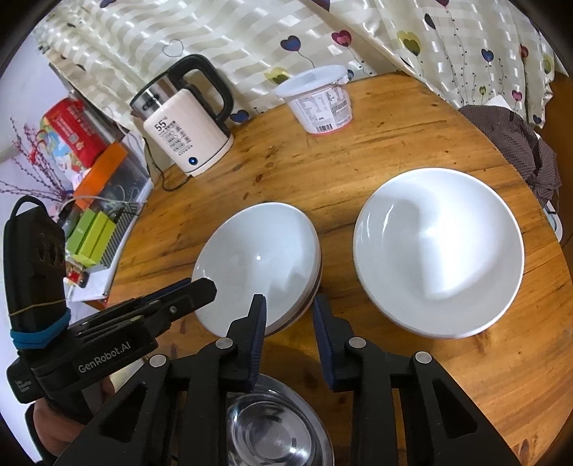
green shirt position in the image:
No green shirt visible
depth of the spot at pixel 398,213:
13.5 cm
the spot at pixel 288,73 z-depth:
43.3 cm
